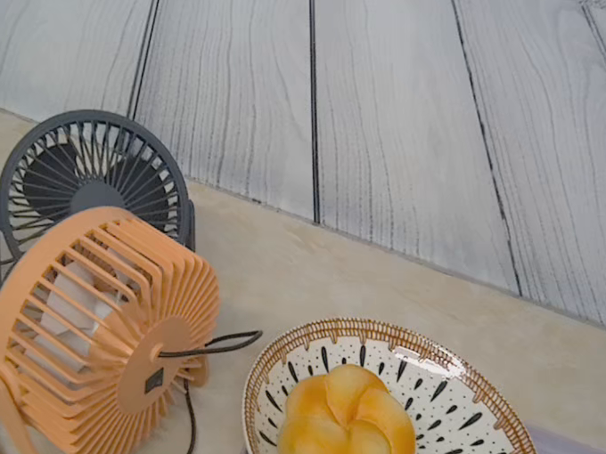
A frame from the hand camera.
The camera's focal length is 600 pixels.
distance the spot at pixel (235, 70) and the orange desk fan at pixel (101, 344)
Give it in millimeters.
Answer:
391 millimeters
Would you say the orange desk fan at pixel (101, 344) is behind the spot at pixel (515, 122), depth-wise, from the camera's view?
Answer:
No
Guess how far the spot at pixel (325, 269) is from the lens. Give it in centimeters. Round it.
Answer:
54 centimeters
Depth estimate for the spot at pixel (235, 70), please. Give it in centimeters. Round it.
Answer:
62 centimeters
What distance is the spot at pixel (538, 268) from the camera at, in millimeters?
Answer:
598 millimeters
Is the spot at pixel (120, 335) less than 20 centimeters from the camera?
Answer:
No
